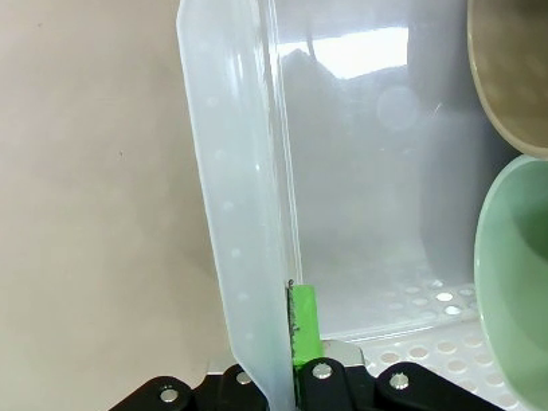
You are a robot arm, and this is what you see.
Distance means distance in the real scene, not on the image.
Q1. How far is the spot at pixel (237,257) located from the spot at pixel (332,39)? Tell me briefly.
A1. Around 3.6 in.

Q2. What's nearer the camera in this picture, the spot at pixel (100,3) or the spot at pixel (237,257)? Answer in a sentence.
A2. It's the spot at pixel (237,257).

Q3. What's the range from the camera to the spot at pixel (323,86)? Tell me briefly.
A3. Maybe 6.1 in.

